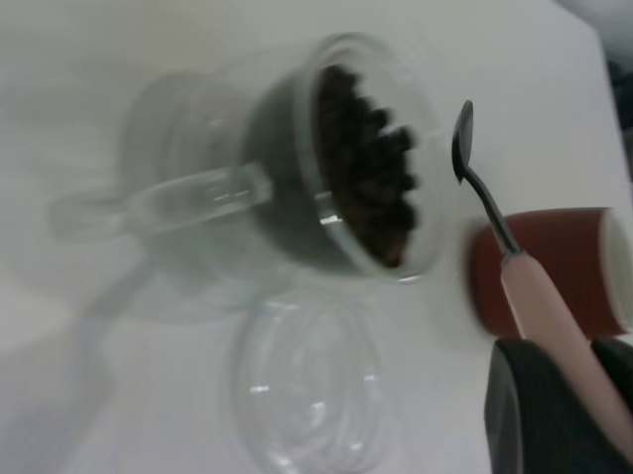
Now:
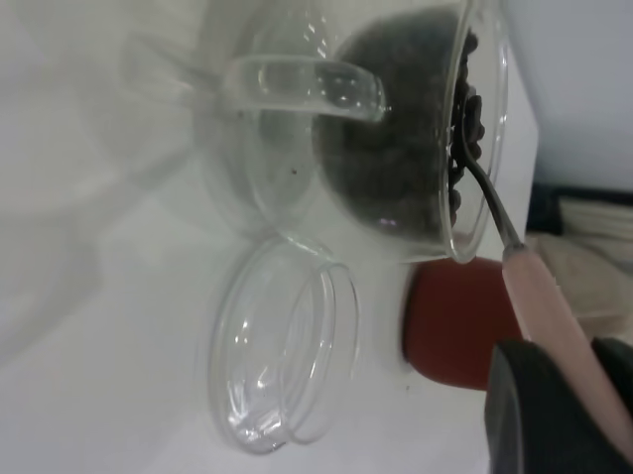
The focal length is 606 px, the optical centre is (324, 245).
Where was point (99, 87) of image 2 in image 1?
[33, 260]
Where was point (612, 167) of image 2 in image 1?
out of view
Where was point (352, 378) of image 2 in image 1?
[421, 378]
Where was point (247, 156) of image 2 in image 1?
[210, 240]
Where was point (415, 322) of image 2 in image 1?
[477, 300]
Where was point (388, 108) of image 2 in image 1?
[272, 183]
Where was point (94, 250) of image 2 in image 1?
[81, 387]
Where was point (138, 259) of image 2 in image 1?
[128, 375]
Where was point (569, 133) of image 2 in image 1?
[627, 22]
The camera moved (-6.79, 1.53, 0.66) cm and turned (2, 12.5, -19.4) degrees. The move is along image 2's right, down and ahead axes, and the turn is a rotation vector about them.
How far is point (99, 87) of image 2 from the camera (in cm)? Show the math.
Same point in image 1: (33, 260)
Lens distortion: small
Without the rotation = (33, 260) rotated by (-2, -12.5, 19.4) degrees = (-139, 149)
Parallax in x = -139 - 99 = -238 px
Pixels from centre = -139 - 324 = -463 px
Depth = (focal length × move right - pixels from centre × move ahead) / parallax = (606 × (-6.79) - (-463) × 0.66) / (-238) = (-4114.74 - (-305.58)) / (-238) = -3809.16 / (-238) = 16.0 cm
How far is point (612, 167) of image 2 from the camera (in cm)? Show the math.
Same point in image 1: out of view, so can't triangulate
Depth by eye ≈ 99.6 cm
